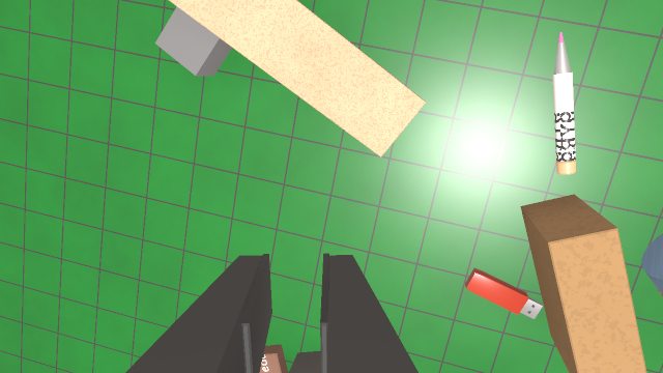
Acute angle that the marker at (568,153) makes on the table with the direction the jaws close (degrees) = 83
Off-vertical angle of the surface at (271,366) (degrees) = 90
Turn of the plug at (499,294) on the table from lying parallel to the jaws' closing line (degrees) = 25
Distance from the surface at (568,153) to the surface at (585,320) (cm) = 10.5
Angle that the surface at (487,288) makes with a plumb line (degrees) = 90
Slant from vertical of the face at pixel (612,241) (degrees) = 90
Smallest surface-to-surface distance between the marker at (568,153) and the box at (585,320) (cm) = 1.6
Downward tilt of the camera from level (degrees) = 74
